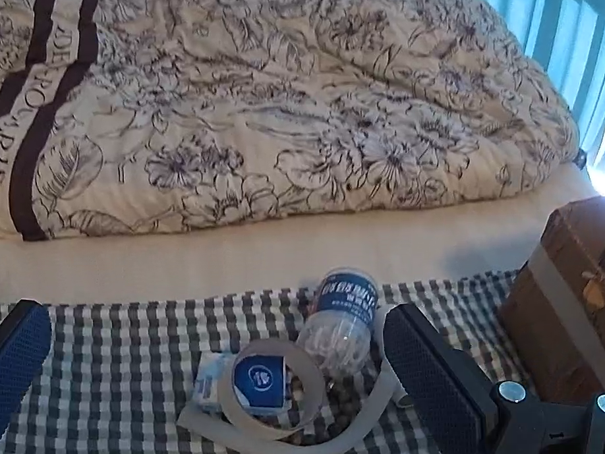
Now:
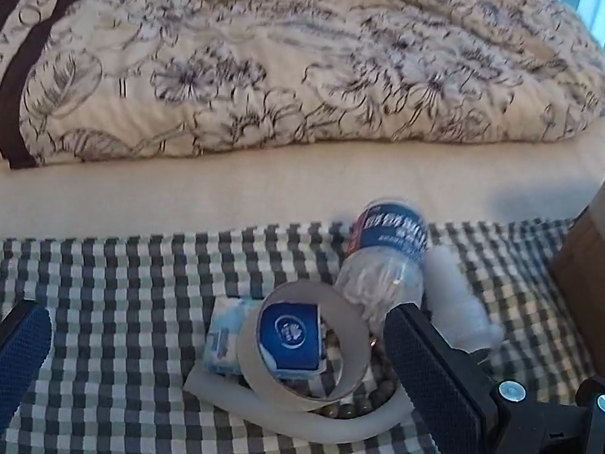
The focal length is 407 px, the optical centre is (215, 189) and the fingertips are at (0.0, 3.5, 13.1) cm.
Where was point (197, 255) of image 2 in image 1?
[186, 318]
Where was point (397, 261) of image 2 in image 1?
[347, 321]
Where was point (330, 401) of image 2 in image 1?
[295, 431]
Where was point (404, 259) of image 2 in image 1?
[353, 319]
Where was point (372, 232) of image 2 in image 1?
[327, 298]
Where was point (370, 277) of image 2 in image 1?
[325, 334]
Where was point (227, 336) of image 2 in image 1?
[210, 382]
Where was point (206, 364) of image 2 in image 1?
[194, 404]
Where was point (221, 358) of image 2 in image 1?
[205, 399]
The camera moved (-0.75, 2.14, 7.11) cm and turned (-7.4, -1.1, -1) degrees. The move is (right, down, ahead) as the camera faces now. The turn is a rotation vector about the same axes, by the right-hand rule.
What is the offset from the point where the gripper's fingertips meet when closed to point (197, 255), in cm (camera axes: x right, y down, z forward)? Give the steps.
Match in image 1: (186, 318)
Lens distortion: small
Corrected for the turn = (186, 318) rotated by (7.4, 1.1, 1) degrees = (193, 262)
Disparity in y = 262 − 255 = 7 px, too small to triangulate
Depth ≈ 31.1 cm
Right of the camera = (x − centre x) × depth / focal length = (197 − 215) × 31.1 / 407 = -1.4 cm
Down from the camera = (y − centre y) × depth / focal length = (255 − 189) × 31.1 / 407 = 5.0 cm
Offset = (right, down, depth) − fingertips = (-1.4, 5.0, 31.1) − (0.0, 3.5, 13.1) = (-1.4, 1.5, 18.0) cm
Between the fingers? no
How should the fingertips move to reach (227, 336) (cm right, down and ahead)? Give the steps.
Match in image 1: (210, 382)
Lens distortion: too large to triangulate
Depth ≈ 24.0 cm
Right of the camera ≈ 0.7 cm
Down from the camera ≈ 9.1 cm
Offset = (right, down, depth) − fingertips = (0.7, 9.1, 24.0) − (0.0, 3.5, 13.1) = (0.7, 5.6, 10.9) cm
Between the fingers? no
